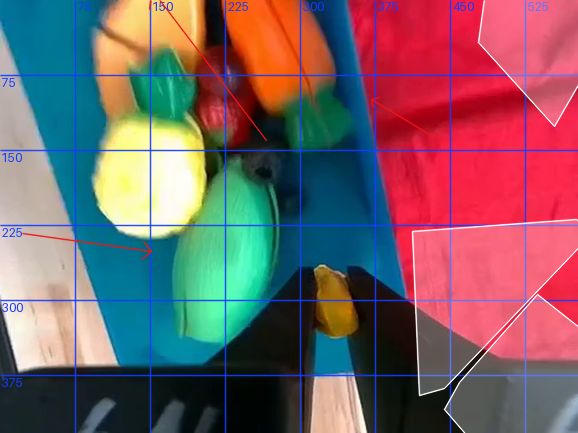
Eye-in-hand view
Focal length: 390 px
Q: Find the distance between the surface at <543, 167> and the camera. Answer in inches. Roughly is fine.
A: around 7 inches
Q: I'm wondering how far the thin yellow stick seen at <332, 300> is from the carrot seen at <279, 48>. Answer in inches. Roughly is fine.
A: around 5 inches
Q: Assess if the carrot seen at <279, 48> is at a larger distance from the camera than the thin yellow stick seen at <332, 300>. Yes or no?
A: yes
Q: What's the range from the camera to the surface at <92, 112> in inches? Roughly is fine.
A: around 7 inches
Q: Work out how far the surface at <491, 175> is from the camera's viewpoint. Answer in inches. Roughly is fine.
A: around 7 inches
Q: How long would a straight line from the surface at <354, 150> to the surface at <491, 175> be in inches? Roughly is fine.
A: around 3 inches
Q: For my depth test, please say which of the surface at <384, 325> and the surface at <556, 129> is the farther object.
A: the surface at <556, 129>
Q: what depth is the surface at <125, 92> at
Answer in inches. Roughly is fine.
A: around 7 inches
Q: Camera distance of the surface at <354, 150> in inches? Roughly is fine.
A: around 8 inches
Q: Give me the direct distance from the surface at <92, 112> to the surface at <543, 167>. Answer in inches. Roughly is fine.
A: around 8 inches
